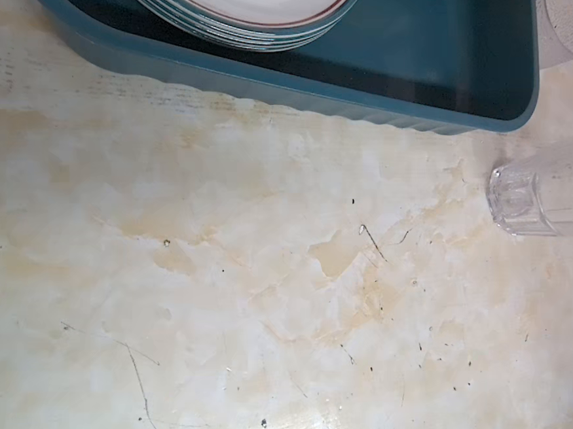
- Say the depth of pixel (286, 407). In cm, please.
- 29.3 centimetres.
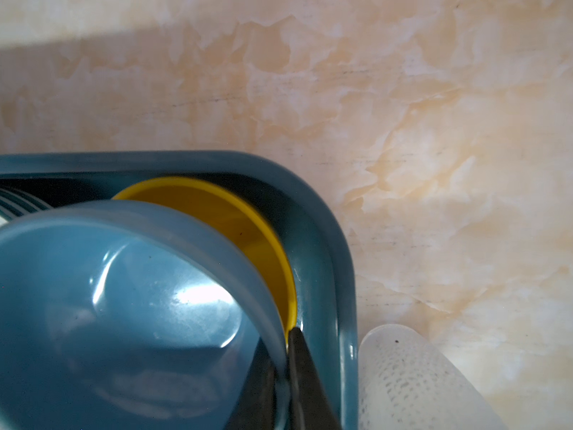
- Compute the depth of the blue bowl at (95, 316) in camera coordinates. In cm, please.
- 11.1 centimetres.
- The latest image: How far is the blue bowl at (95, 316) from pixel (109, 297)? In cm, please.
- 0.9 centimetres.
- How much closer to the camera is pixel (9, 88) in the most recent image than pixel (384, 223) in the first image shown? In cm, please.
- 17.3 centimetres.
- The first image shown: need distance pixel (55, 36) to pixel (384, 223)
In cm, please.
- 24.4 centimetres.
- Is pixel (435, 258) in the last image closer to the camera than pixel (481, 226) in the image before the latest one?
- Yep.
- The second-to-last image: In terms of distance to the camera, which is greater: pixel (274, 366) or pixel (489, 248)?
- Pixel (489, 248).
